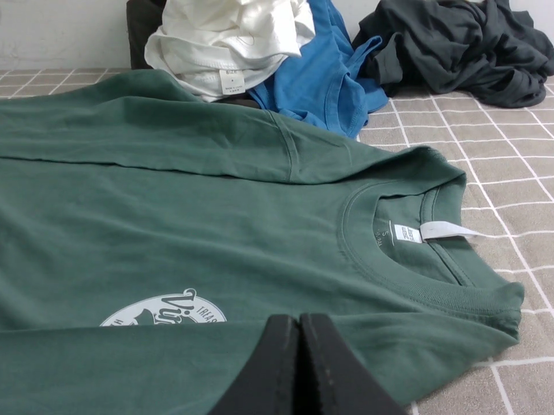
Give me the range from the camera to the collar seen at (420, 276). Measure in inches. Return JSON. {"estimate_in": 13.6}
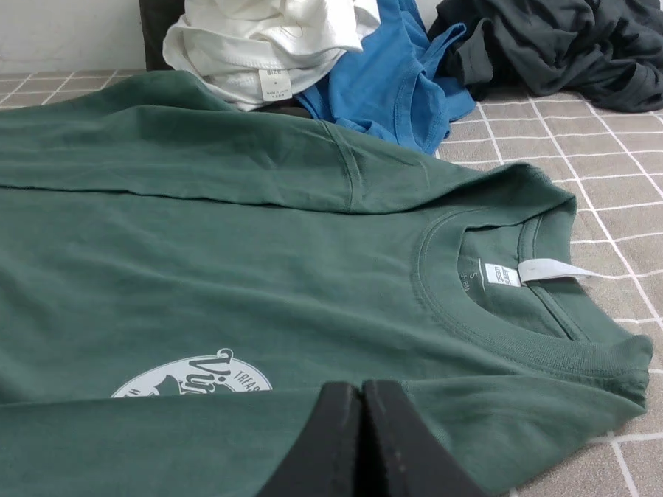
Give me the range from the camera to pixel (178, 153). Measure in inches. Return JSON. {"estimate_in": 19.7}
